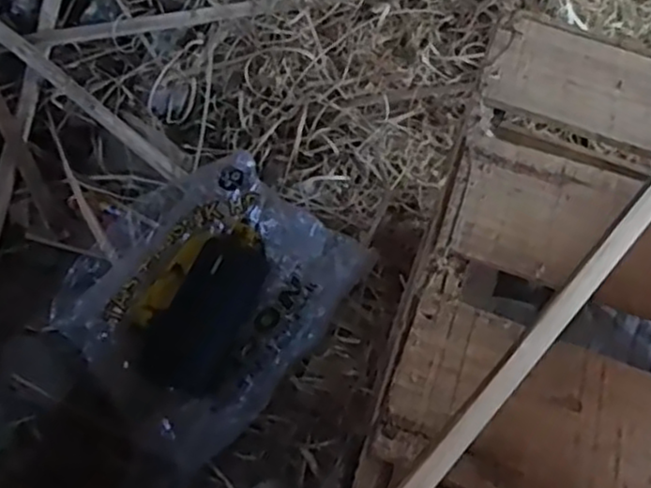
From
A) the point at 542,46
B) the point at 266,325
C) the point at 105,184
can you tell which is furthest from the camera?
the point at 105,184

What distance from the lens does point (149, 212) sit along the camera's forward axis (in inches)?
30.71

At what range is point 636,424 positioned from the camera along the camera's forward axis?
13.59 inches

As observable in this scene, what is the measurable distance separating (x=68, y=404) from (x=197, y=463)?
146mm

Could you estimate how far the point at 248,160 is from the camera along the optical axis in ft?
2.517

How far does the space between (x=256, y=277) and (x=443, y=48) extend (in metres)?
0.378

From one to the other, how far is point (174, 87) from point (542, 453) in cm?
71.1

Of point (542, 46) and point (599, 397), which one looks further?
point (542, 46)

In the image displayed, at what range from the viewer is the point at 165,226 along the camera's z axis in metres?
0.748

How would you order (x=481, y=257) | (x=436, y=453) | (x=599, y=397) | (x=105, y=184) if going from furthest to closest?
(x=105, y=184), (x=481, y=257), (x=599, y=397), (x=436, y=453)

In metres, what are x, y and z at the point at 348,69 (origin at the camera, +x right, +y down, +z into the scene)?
(0.029, -0.224, 0.857)

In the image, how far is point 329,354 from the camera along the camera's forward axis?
72.6 cm

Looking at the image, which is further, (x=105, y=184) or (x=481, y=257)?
(x=105, y=184)

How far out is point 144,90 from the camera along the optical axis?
893 millimetres

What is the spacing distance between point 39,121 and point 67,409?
0.370 m

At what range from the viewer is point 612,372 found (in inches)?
14.07

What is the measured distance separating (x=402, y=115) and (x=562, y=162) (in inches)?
16.61

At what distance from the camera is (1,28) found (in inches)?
34.78

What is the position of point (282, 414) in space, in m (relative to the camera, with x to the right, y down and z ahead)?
(-0.044, 0.173, 0.721)

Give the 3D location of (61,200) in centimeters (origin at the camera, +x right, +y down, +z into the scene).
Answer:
(-31.5, -5.3, 80.9)

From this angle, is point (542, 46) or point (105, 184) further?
point (105, 184)

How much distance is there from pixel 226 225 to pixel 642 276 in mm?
491

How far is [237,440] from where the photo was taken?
72.2 centimetres
